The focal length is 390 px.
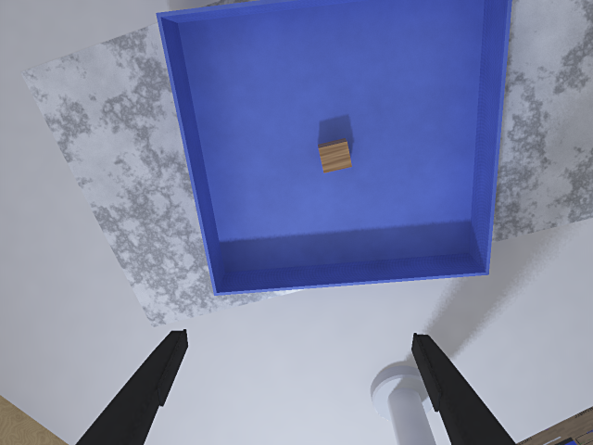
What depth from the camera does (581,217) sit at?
47.2cm

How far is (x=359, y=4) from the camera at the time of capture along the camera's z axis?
0.394 m

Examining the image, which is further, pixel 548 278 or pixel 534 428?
pixel 534 428

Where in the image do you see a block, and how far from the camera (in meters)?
[334, 155], 0.427 meters

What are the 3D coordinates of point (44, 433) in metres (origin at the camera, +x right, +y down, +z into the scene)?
(-0.398, 0.332, 0.616)

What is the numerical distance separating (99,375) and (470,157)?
0.592 meters

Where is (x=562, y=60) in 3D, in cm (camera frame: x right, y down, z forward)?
(28.0, -17.0, 41.1)

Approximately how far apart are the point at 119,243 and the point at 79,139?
13.4 cm

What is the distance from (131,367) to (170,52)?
443 millimetres

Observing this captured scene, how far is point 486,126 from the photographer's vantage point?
40.8 cm

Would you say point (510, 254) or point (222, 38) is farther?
point (510, 254)

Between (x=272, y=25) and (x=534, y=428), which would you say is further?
(x=534, y=428)

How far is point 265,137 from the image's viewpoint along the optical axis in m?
0.445

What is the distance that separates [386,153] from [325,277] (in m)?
0.162

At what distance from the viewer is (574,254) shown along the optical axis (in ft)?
1.610

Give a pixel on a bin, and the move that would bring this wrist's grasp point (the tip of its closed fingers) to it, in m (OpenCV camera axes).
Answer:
(357, 90), offset (0.064, -0.194, 0.251)

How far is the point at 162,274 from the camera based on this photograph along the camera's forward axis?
51.6 cm

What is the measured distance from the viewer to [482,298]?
20.35 inches

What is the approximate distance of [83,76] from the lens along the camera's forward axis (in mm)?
429
